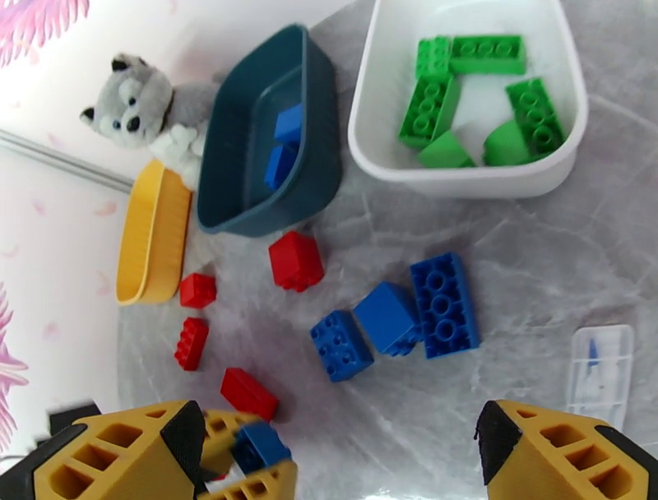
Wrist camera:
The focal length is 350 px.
Operator: Of the white container at (400, 21) and the red lego at (295, 259), which would the gripper's fingertips have to travel a shorter distance to reach?
Robot: red lego
Operator: Please say which is closer to the gripper's fingertips: the green brick at (497, 54) or the white tray at (601, 349).
Robot: white tray
